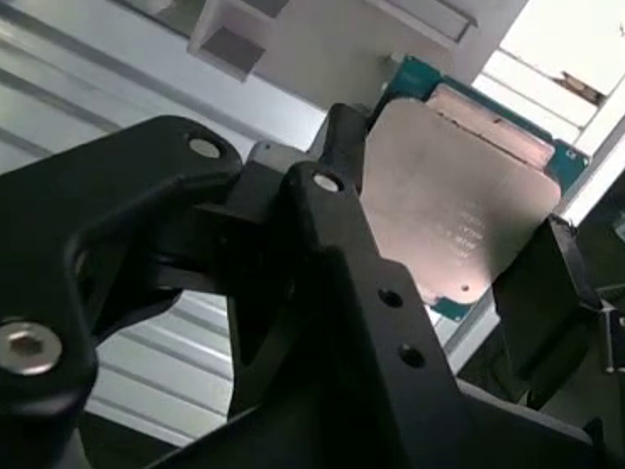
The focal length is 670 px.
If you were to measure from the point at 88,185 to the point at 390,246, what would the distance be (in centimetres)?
7.8

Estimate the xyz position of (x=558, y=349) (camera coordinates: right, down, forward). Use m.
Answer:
(0.048, 0.022, 0.126)

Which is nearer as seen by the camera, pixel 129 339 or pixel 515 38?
pixel 515 38

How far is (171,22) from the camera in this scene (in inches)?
14.94

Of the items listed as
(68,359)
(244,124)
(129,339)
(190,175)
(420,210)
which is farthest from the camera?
(129,339)

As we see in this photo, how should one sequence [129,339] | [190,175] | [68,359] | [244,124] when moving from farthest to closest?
[129,339] → [244,124] → [190,175] → [68,359]

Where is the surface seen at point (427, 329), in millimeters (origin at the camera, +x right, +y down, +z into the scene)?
(15, 12, 86)

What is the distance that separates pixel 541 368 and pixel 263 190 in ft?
0.211

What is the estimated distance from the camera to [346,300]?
0.085 metres

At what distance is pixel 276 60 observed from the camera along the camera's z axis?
377mm

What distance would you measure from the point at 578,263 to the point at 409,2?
237 mm

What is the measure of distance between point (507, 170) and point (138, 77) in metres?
0.311

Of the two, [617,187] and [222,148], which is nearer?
[222,148]

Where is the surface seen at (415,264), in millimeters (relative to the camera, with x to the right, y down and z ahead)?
(24, 7, 155)

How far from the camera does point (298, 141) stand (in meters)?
0.409

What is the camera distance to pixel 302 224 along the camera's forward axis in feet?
0.327

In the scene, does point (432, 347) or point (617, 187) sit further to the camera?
point (617, 187)

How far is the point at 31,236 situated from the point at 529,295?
0.327ft

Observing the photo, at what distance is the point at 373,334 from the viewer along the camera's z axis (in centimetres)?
8.0

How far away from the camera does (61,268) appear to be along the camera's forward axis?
7.6cm

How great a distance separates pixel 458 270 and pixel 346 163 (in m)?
0.045

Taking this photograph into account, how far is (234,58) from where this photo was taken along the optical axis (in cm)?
35.1

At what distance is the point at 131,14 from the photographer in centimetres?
38.4
